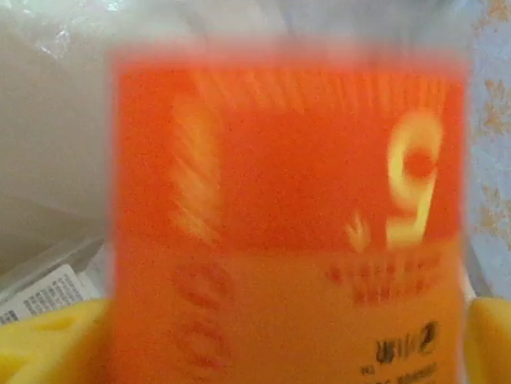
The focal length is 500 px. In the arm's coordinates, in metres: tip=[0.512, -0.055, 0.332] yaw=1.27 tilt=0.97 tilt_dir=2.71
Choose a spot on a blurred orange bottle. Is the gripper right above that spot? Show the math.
Blurred orange bottle: pixel (289, 251)
Spot straight below the gripper: (296, 320)
Offset right in the image ≈ -0.008 m
Offset up in the image ≈ 0.003 m
Image right, in the arm's axes = (cos(yaw), sin(yaw)) = (cos(1.27), sin(1.27)) = (0.296, 0.955)
Image up, in the arm's axes = (-sin(yaw), cos(yaw)) = (-0.955, 0.296)
Move = offset right * image right + offset up * image up = -0.008 * (0.296, 0.955) + 0.003 * (-0.955, 0.296) = (-0.005, -0.007) m
New position = tip + move = (0.512, -0.055) + (-0.005, -0.007) = (0.507, -0.062) m
Distance to move = sqrt((-0.005)^2 + (-0.007)^2) = 0.009 m
Lined up (within 0.02 m)? 0.009 < 0.02, so yes
